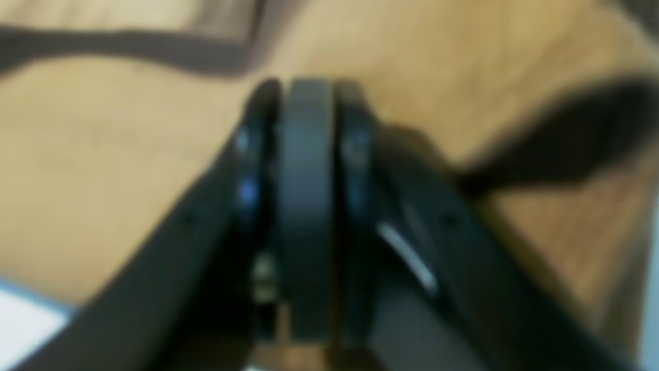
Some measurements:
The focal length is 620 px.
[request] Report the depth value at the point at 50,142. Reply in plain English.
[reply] Looks like 161mm.
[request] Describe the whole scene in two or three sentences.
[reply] The view is badly out of focus, with a dark gripper-like shape rising from the bottom edge through the middle. Behind it is a tan or light brown surface, with a dark patch on the right and a brownish shape with a shadowy edge at the top left. A bright white area is in the bottom left corner.
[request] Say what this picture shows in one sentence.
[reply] A very blurry close-up shows a dark, mechanical-looking gripper in front of a tan surface.
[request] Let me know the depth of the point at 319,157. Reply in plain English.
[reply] The depth is 92mm.
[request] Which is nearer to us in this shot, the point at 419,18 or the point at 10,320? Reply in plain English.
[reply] It's the point at 419,18.
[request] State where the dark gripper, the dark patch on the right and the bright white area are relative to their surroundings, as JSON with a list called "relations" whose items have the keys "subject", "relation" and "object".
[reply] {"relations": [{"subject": "dark gripper", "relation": "in front of", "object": "tan surface"}, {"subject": "dark patch", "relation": "to the right of", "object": "dark gripper"}, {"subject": "bright white area", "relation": "next to", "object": "tan surface"}]}
